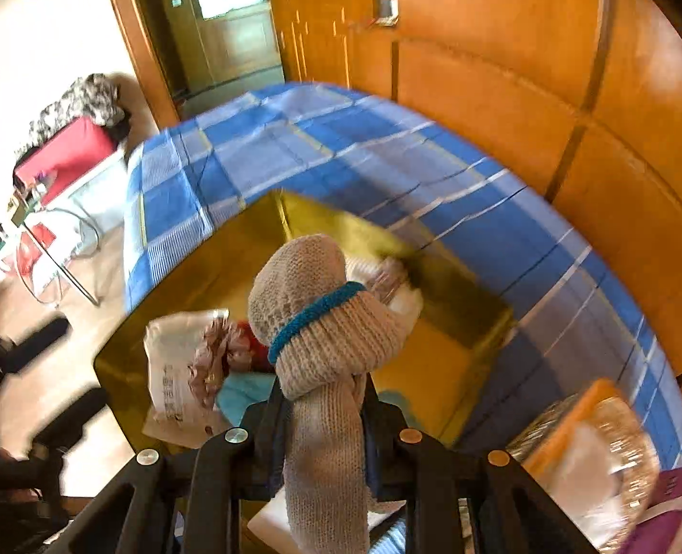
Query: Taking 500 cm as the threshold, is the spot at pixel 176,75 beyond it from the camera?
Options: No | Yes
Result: No
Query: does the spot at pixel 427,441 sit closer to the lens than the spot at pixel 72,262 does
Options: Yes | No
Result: Yes
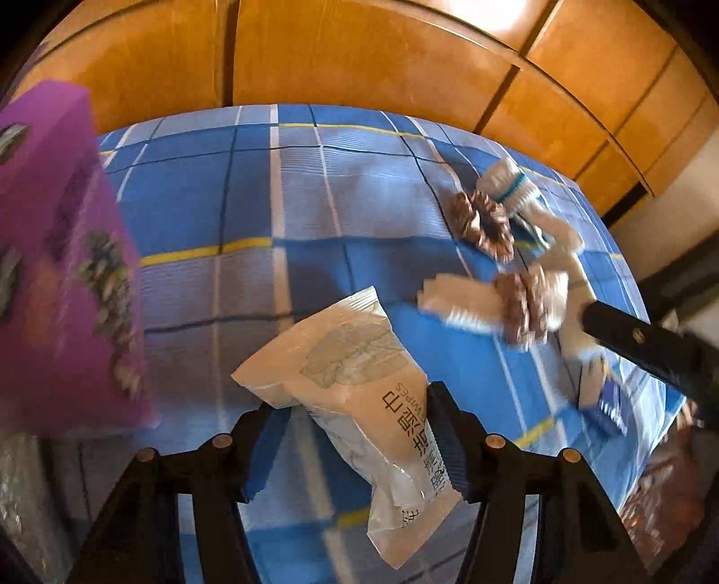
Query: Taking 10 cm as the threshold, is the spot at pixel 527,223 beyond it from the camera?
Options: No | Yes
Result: Yes
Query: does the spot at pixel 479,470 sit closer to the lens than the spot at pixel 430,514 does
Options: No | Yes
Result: Yes
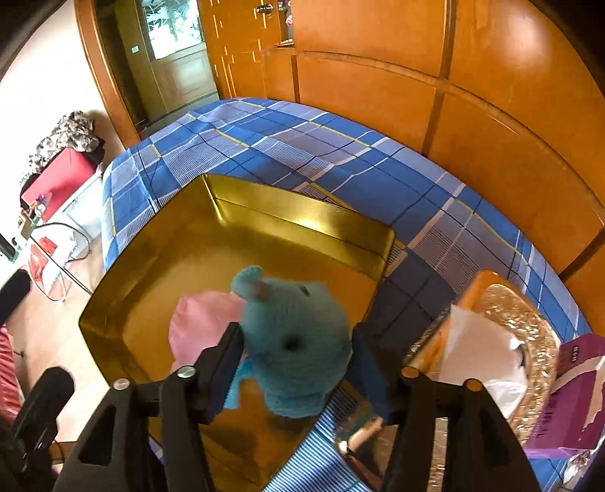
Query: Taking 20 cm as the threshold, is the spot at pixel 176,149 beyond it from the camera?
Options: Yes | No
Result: Yes
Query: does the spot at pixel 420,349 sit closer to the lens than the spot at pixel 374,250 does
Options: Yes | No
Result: Yes
